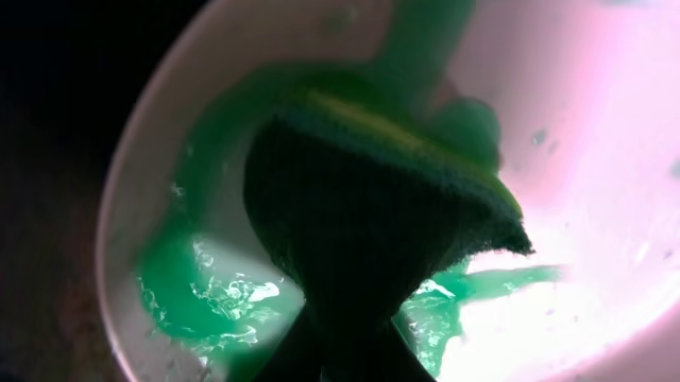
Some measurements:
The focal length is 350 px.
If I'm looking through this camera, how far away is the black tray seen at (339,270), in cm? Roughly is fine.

I don't see any black tray in this image.

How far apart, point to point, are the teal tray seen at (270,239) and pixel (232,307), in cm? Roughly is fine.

There isn't a teal tray in this view.

